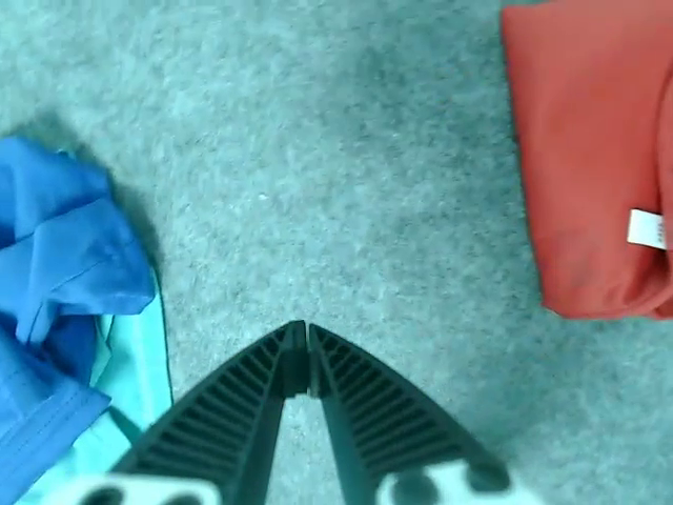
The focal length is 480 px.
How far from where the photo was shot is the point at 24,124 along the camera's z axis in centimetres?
18.7

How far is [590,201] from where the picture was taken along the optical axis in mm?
181

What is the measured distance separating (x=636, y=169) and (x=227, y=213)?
15.7 cm

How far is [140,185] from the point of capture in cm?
18.7

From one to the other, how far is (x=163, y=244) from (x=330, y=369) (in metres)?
0.111

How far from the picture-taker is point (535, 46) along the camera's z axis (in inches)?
7.02

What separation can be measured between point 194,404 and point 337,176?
0.354 ft

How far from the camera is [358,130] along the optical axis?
0.176 metres

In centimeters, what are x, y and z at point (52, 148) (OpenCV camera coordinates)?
(-10.6, -3.8, 18.5)

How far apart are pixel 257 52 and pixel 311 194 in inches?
2.13

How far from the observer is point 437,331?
19.8 cm

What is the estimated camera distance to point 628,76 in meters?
0.179

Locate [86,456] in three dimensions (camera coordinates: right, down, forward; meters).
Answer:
(-0.098, 0.085, 0.196)

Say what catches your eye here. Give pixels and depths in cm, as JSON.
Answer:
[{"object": "grey table", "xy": [315, 158], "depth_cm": 18.0}, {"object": "blue shirt", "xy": [63, 274], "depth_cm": 16.4}]

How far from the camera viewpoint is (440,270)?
191mm
